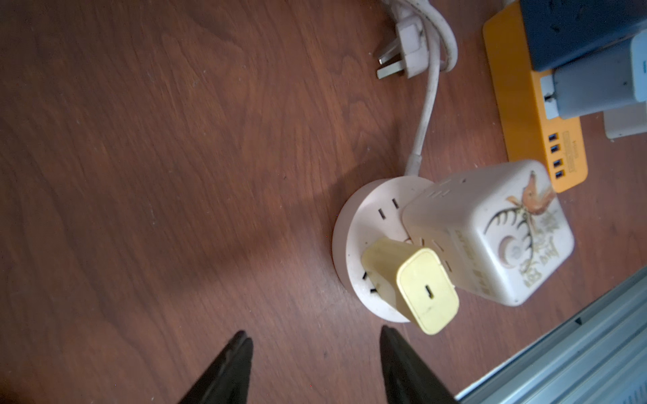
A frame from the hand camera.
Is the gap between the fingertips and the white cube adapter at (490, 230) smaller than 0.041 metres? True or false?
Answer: false
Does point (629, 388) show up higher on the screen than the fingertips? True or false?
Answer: False.
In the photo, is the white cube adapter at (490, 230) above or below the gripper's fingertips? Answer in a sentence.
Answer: In the photo, the white cube adapter at (490, 230) is above the gripper's fingertips.
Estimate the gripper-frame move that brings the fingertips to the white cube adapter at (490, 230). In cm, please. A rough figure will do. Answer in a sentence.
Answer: The hand-frame displacement from the fingertips to the white cube adapter at (490, 230) is 8 centimetres to the right, 3 centimetres up and 3 centimetres forward.
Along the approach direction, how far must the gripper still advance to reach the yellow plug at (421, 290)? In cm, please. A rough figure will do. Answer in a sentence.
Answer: In the gripper's forward direction, the gap from the tips to the yellow plug at (421, 290) measures 2 centimetres.
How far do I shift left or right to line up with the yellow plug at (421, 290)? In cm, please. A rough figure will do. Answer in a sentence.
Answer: The side-to-side move that centers the gripper on the yellow plug at (421, 290) is 5 centimetres to the right.
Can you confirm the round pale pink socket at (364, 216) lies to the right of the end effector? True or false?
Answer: true
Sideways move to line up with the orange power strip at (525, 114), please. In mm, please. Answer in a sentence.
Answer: Lining my fingers up with the orange power strip at (525, 114) takes a sideways move of 180 millimetres to the right.
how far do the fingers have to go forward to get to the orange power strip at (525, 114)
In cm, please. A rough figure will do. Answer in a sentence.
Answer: Ignoring sideways offset, the orange power strip at (525, 114) is ahead of the fingertips along the approach axis by 15 centimetres.
